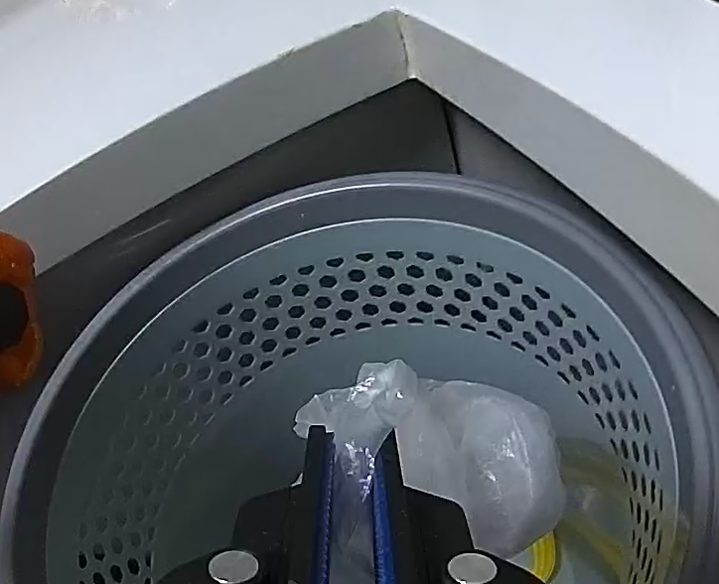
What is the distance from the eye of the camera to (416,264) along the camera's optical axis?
285mm

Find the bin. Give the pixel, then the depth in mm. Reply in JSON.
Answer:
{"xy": [166, 267], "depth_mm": 270}

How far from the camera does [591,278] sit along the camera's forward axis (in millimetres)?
212

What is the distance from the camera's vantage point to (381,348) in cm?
33.2

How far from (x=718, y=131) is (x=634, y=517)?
157 mm

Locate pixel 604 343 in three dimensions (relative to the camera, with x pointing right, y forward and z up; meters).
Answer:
(0.094, 0.221, -0.019)

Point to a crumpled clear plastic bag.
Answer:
[472, 445]

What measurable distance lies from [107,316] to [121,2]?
0.282 metres

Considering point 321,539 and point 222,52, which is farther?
point 222,52

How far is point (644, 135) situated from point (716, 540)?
0.366 feet

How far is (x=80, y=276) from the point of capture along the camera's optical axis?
26.3 centimetres

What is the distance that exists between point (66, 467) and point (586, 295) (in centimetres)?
22.7

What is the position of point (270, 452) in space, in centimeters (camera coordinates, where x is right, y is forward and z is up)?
(-5.3, 35.8, -9.6)

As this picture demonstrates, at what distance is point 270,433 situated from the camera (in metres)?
0.352

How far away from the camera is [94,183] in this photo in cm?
23.4

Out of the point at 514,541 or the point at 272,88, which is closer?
the point at 514,541

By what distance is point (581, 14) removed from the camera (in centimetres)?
19.9

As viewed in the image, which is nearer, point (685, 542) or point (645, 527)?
point (685, 542)

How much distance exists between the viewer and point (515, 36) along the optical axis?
0.651 ft
